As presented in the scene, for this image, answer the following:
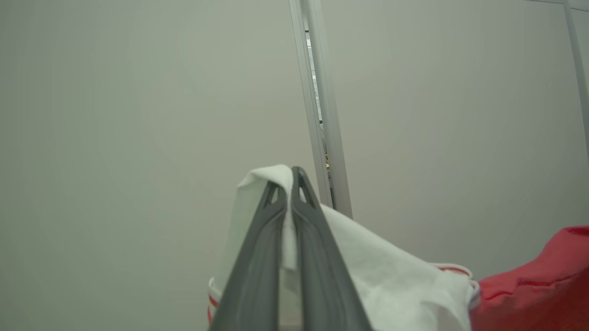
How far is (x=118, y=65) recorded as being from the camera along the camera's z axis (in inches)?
15.29

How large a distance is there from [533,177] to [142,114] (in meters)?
0.89

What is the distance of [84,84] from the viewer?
0.38 m

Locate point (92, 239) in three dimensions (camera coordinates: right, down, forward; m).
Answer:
(-0.374, 0.153, 0.400)

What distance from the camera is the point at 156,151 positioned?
40.5 centimetres

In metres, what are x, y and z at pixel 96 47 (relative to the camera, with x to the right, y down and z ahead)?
(-0.350, -0.195, 0.381)

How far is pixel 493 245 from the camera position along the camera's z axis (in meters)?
0.53

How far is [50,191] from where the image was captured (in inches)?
15.02

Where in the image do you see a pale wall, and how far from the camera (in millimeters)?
[138, 114], 398 millimeters

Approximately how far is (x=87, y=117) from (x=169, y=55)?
0.18m

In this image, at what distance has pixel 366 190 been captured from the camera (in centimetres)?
47.1

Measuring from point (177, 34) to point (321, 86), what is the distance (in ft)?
0.92

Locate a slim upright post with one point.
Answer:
(324, 137)

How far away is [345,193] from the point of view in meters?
0.47

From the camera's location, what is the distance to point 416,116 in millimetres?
479

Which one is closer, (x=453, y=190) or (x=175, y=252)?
(x=175, y=252)

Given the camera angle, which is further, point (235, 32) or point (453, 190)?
point (453, 190)

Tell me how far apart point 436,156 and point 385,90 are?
0.19 metres
